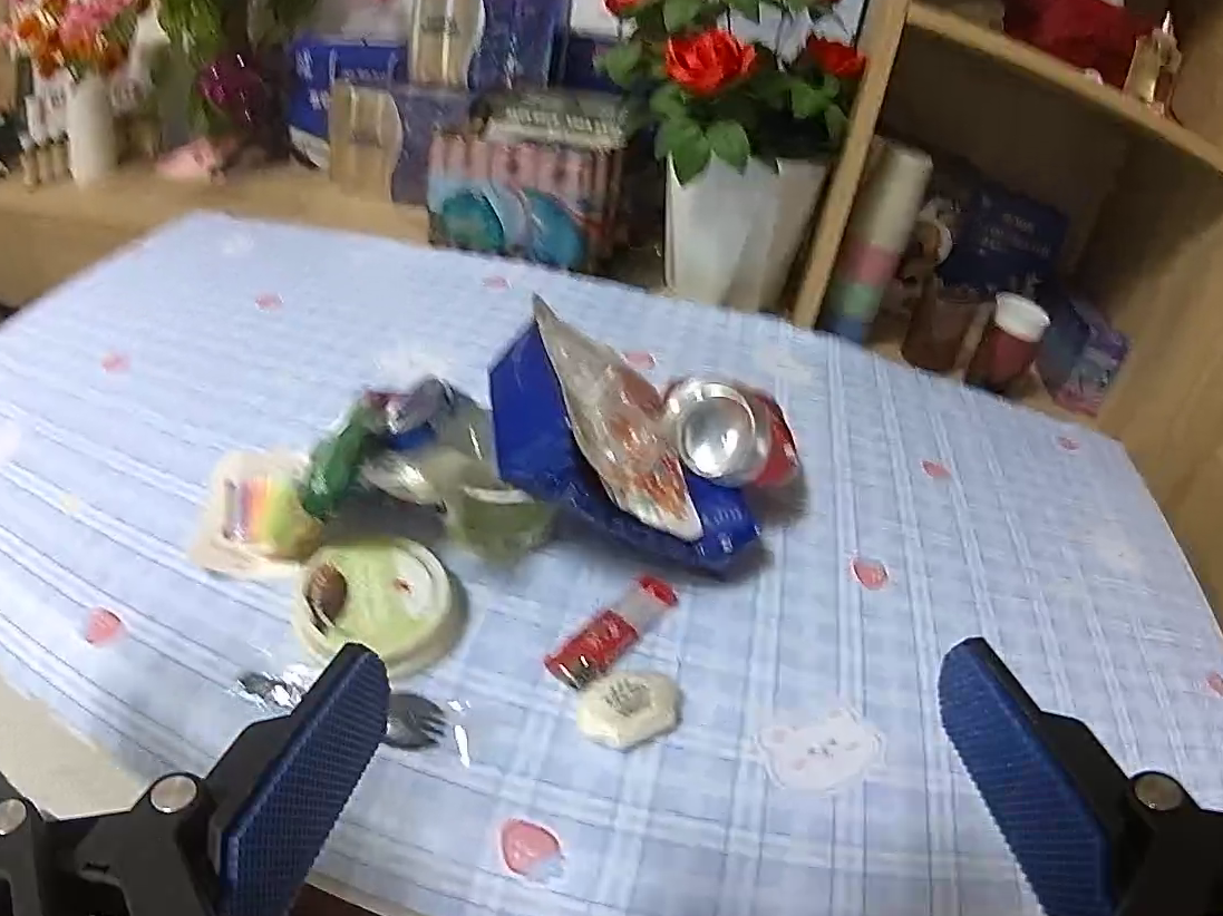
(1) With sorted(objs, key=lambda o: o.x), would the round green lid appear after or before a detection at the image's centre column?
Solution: before
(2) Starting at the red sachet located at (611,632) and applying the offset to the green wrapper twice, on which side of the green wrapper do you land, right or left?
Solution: left
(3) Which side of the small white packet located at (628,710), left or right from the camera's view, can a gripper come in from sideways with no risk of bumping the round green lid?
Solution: right
